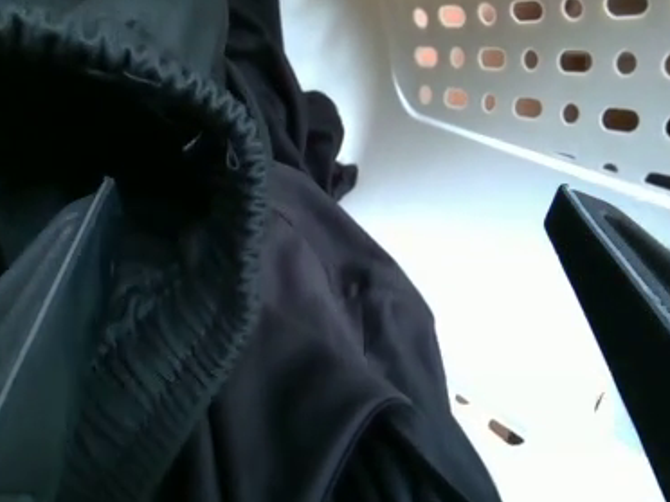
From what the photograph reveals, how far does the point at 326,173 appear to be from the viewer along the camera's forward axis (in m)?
0.533

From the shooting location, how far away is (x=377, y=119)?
570mm

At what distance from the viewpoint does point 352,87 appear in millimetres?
554

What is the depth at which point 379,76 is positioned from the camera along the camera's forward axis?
555 millimetres

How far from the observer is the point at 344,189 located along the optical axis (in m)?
0.565

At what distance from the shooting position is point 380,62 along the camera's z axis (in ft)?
1.802

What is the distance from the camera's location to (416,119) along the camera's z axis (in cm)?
54.4
